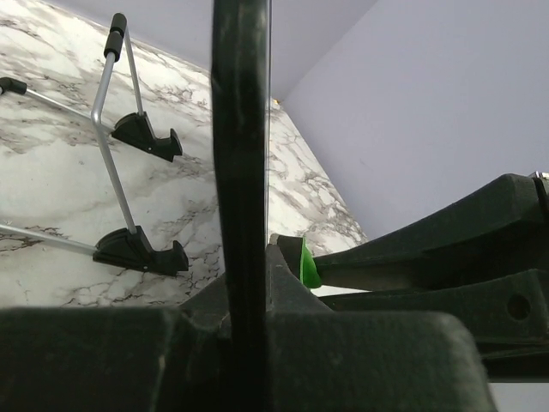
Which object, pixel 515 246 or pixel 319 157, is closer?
pixel 515 246

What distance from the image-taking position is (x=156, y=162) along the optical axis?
0.370 metres

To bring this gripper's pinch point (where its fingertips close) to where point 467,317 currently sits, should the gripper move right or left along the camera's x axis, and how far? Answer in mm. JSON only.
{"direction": "right", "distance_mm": 75}

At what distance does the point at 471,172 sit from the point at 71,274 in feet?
2.066

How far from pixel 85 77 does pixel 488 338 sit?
429 millimetres

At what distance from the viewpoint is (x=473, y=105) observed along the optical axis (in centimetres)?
60.1

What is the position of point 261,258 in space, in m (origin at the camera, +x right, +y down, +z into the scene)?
(-0.003, 0.009, 0.064)

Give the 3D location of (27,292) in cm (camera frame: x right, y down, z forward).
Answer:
(-15.8, 5.2, 21.0)

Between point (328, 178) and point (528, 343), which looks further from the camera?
point (328, 178)

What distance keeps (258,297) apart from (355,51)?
2.526ft

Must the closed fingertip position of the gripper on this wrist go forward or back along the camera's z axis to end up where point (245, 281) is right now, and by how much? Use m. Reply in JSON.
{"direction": "back", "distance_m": 0.082}

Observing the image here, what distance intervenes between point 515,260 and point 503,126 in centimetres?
56.6

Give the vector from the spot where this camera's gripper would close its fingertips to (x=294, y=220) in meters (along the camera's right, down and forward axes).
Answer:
(0.034, -0.003, 0.365)

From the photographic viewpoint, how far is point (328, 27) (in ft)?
2.288

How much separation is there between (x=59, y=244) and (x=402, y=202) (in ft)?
1.959

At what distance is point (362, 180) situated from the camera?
2.367ft

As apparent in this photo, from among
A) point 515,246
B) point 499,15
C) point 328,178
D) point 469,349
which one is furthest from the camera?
point 328,178

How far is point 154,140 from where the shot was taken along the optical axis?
1.203 ft

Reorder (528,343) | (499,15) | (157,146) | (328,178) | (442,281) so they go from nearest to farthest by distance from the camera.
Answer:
(528,343) < (442,281) < (157,146) < (499,15) < (328,178)

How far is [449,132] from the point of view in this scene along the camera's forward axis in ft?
2.048

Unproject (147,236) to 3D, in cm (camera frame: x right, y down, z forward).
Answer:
(-11.6, 2.4, 30.2)

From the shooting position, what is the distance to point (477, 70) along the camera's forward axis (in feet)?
1.954

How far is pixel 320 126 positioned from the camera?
2.551 ft

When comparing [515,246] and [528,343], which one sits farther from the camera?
[515,246]

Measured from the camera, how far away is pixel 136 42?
1.638ft

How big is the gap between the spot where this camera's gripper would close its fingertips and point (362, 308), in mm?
52

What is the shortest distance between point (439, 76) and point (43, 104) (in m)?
0.636
